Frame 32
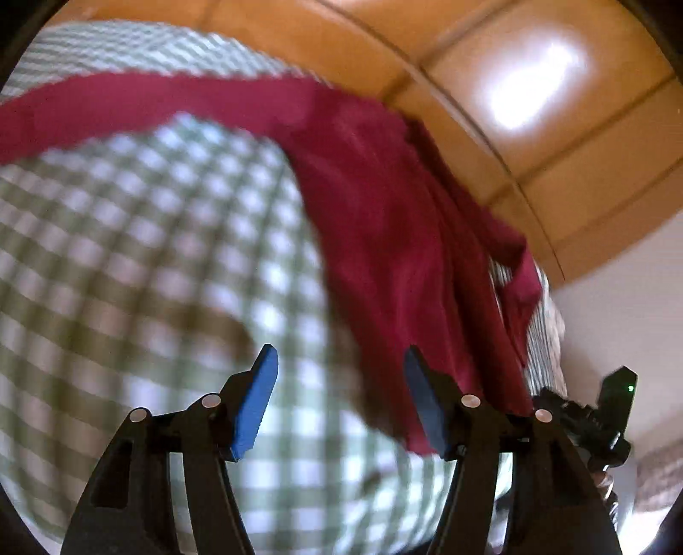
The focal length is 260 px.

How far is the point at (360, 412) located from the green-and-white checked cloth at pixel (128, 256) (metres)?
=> Estimated: 0.165 metres.
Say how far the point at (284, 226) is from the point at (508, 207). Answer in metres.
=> I get 0.699 metres.
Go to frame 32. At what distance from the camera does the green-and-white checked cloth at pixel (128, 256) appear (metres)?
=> Close to 0.110 metres.
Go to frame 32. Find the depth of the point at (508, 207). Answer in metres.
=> It's about 0.620 metres away.
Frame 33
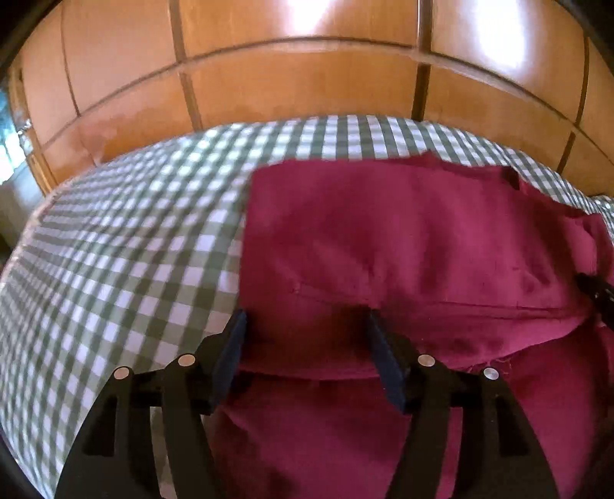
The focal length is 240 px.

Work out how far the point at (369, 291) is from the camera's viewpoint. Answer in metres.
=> Roughly 0.117 metres from the viewpoint.
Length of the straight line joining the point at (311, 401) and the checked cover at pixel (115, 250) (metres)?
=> They're about 0.215 metres apart.
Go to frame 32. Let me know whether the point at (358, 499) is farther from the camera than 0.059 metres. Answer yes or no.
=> yes
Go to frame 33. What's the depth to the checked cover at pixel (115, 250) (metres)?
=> Close to 0.173 metres.
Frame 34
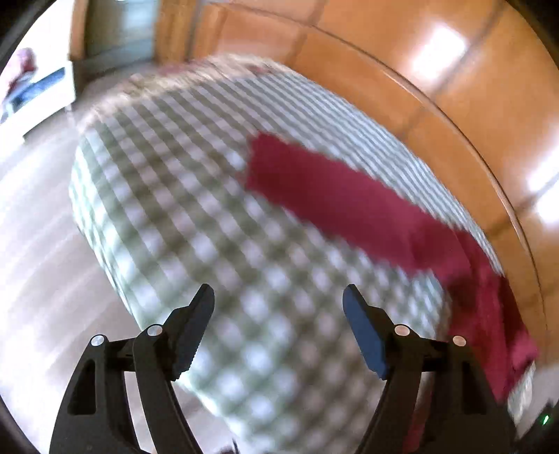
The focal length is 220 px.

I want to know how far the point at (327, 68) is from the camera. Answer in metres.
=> The camera is 0.452 metres from the point at (327, 68).
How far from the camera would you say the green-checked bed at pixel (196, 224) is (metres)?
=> Looks like 0.171 metres.
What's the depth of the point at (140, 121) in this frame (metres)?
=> About 0.206 metres from the camera.
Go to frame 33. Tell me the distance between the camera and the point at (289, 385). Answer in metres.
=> About 0.098 metres.
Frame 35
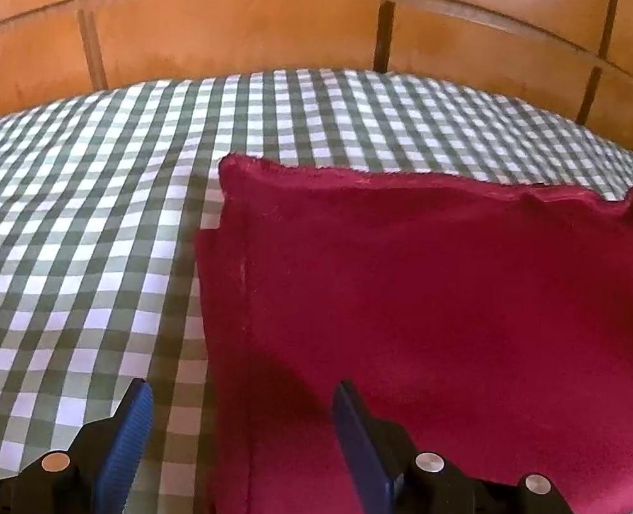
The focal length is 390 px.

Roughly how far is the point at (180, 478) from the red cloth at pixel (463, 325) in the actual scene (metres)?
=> Estimated: 0.143 metres.
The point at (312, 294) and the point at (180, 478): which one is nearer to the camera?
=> Should be the point at (180, 478).
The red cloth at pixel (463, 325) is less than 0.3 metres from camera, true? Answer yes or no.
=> yes
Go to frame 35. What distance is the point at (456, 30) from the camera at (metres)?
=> I'd estimate 0.447 metres.
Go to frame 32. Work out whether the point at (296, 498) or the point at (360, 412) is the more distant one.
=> The point at (360, 412) is further away.
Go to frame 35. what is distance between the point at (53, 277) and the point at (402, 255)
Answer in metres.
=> The distance is about 0.211 metres.
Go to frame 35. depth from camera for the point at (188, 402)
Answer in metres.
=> Approximately 0.161 metres.
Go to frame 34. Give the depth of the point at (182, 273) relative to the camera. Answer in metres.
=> Maybe 0.147 metres.
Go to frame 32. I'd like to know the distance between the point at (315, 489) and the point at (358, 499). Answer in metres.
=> That's roughly 0.032 metres.
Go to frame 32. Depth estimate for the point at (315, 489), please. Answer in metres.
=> Looks like 0.109 metres.
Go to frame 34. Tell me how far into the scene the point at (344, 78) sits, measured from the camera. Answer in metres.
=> I'd estimate 0.448 metres.
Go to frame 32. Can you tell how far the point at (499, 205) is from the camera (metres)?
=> I'd estimate 0.618 metres.
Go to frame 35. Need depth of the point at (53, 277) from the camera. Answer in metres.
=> 0.206 metres from the camera.
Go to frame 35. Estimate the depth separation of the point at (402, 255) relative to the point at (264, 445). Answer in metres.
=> By about 0.081 metres.
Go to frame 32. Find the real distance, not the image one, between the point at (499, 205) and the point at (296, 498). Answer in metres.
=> It's about 0.770 metres.
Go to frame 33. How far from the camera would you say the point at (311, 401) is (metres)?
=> Around 0.092 metres.
